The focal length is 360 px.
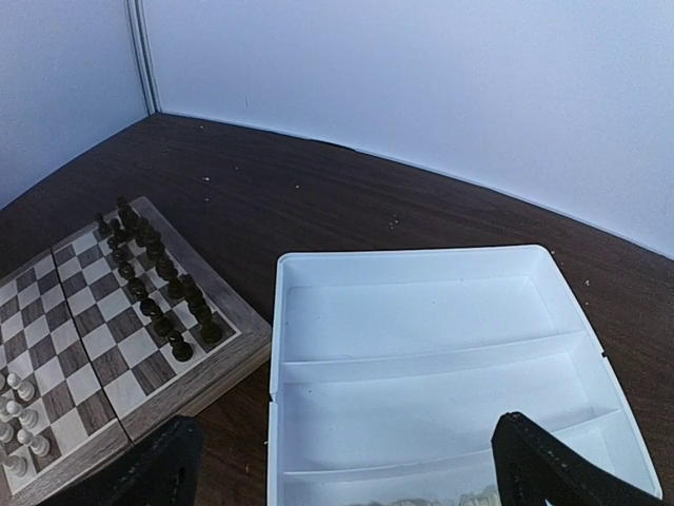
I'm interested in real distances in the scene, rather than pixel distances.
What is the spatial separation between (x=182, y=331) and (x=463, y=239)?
31.4 cm

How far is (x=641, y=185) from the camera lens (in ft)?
1.24

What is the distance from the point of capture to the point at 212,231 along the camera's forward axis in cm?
40.1

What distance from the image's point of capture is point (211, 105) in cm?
67.6

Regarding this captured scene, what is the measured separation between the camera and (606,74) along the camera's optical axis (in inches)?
12.95

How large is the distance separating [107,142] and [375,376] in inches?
27.52

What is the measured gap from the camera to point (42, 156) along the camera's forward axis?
527mm

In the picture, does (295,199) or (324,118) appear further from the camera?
(324,118)

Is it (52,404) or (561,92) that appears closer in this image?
(52,404)

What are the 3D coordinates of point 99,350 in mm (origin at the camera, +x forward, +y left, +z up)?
(247, 206, -85)

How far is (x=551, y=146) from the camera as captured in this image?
0.42 m

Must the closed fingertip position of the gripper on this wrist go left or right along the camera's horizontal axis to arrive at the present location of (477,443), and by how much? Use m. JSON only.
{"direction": "right", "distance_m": 0.099}

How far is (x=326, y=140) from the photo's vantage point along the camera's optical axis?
0.60 meters

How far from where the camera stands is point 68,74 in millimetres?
521

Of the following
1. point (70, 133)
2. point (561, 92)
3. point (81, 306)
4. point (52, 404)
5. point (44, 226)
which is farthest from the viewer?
point (70, 133)

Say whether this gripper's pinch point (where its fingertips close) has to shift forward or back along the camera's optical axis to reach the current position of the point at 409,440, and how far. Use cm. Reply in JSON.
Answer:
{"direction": "forward", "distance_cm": 13.9}

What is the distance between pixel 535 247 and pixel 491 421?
0.19 m

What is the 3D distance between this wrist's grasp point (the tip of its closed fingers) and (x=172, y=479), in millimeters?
51

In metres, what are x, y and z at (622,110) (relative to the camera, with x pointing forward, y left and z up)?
(0.341, -0.367, 0.183)

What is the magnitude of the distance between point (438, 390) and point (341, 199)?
0.27 meters

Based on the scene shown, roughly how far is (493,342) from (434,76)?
1.186ft

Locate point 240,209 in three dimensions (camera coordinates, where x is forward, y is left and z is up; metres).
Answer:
(0.434, 0.127, 0.051)

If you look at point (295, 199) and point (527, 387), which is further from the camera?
point (295, 199)

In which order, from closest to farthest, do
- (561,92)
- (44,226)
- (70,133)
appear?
(561,92), (44,226), (70,133)

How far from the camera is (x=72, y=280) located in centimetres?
30.0

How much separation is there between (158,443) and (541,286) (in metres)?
0.36

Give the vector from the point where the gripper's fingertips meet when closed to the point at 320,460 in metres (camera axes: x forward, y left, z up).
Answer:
(0.127, 0.017, -0.092)
